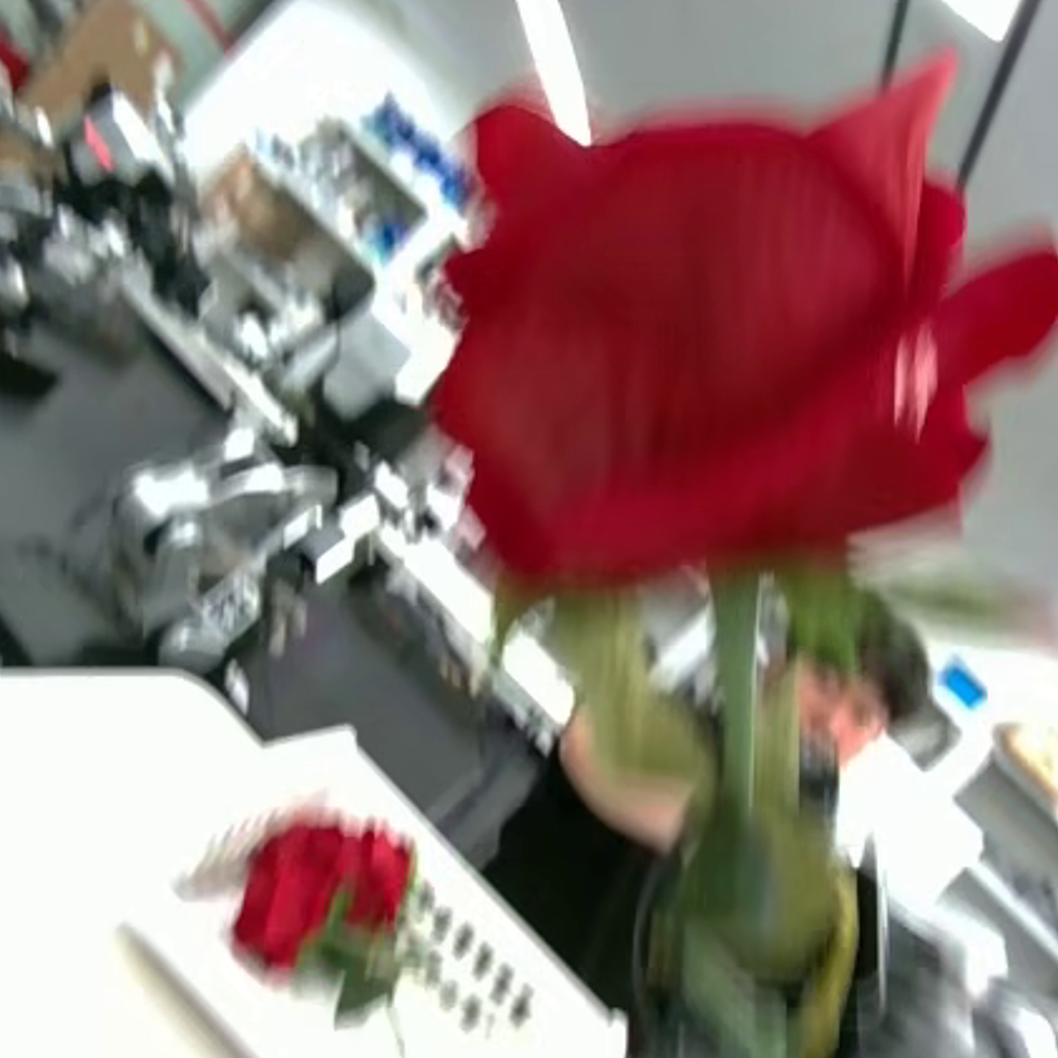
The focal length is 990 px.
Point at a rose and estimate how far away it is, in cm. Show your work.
Location: (290, 888)
Edge pixels: (247, 878), (398, 917)
Span in pixels = √((398 − 247)² + (917 − 878)²) = 156 px
True span ≈ 12.1 cm
Depth = focal length × true span ÷ span in pixels = 990 × 12.1 ÷ 156 = 76.8 cm
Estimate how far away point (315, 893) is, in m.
0.737
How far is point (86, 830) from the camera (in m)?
0.687
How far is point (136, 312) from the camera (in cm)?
599.5
